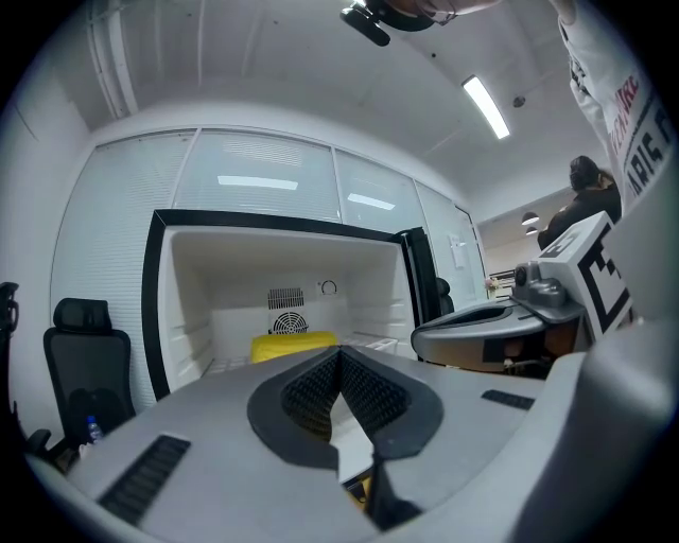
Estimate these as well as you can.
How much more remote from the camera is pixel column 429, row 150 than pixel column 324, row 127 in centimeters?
roughly 68.2 centimeters
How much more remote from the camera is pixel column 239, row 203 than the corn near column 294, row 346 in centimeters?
roughly 54.0 centimeters
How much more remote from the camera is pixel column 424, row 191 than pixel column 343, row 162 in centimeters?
roughly 60.9 centimeters
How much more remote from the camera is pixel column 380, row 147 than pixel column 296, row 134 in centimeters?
roughly 48.5 centimeters
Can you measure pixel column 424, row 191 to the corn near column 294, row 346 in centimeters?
roughly 224.0 centimeters
